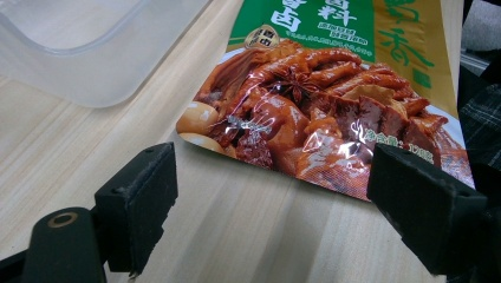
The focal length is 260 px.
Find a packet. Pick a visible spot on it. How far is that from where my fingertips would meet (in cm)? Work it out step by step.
Where the fingertips would meet: pixel (272, 158), depth ≈ 11.4 cm
Packet: pixel (327, 84), depth ≈ 15.9 cm
Forward = object depth − fingertip depth = 15.9 − 11.4 = 4.5 cm
Right of the fingertips ≈ 3.8 cm
Down from the fingertips ≈ -4.3 cm
Straight-line distance = √(forward² + right² + down²) = √(4.5² + 3.8² + (-4.3)²) = 7.3 cm
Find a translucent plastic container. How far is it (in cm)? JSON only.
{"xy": [84, 47], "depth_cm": 10.6}
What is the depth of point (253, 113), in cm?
14.5
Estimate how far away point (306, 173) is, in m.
0.136
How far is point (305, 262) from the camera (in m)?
0.122
